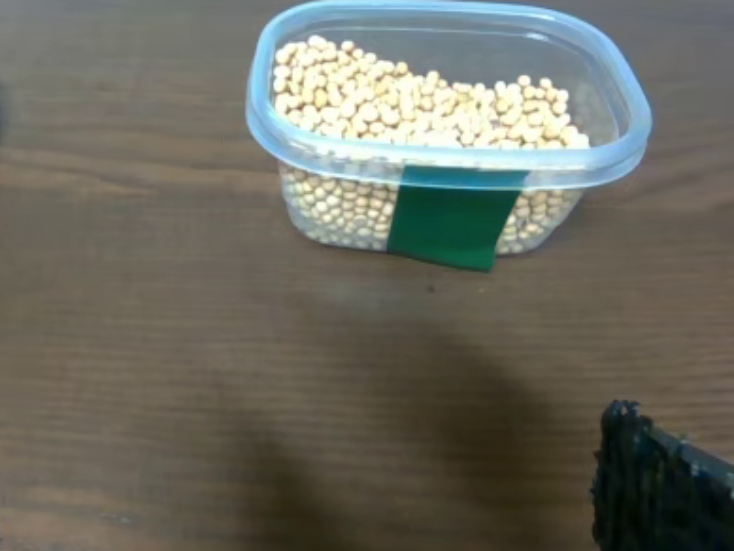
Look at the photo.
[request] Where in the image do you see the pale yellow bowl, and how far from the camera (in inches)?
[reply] I can't answer that: there isn't a pale yellow bowl in the photo.
[request] Point to the beans, then give the depth in inches.
[reply] (421, 112), 10.9 in
[request] How far does the spot at pixel (493, 59) lie from the point of view of this shot?
[reply] About 12.3 in.
[request] Distance of the spot at pixel (614, 265) from the lens?
[reply] About 11.9 in.
